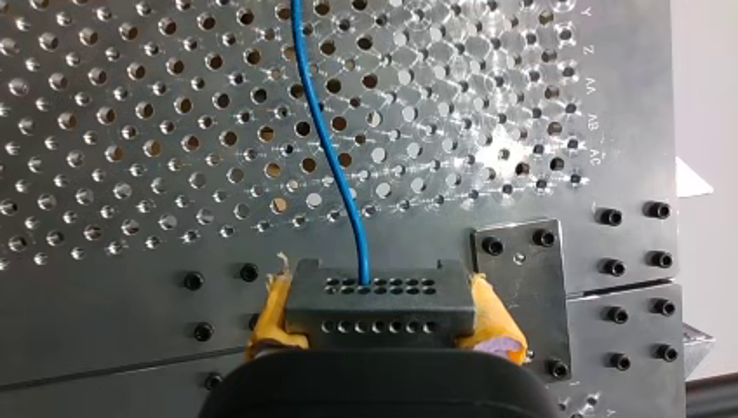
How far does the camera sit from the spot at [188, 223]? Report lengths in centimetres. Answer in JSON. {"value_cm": 28.9}
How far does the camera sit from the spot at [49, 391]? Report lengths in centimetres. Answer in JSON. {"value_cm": 29.7}
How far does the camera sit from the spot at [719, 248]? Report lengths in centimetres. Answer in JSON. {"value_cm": 35.5}
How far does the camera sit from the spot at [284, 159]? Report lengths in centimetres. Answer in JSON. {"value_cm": 28.7}
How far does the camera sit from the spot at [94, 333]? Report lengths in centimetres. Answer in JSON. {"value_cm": 29.4}
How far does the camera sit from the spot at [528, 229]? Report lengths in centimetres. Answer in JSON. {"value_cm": 30.0}
